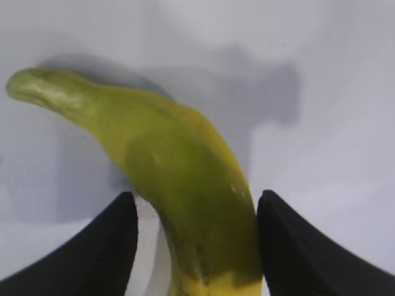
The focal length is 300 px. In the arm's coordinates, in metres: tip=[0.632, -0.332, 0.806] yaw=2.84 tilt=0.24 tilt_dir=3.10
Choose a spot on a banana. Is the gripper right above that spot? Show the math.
Banana: pixel (186, 185)
Spot straight below the gripper: (195, 199)
Gap right in the image ≈ -0.009 m
Gap up in the image ≈ 0.019 m
Image right, in the arm's axes = (cos(yaw), sin(yaw)) = (cos(2.84), sin(2.84)) = (-0.955, 0.297)
Image up, in the arm's axes = (-sin(yaw), cos(yaw)) = (-0.297, -0.955)
Move = gap right * image right + gap up * image up = -0.009 * (-0.955, 0.297) + 0.019 * (-0.297, -0.955) = (0.003, -0.021) m
Goal = tip + move = (0.632, -0.332) + (0.003, -0.021) = (0.635, -0.353) m
Length of the move = sqrt(0.003^2 + (-0.021)^2) = 0.021 m
Lined up (within 0.02 m)? 0.021 >= 0.02, so no
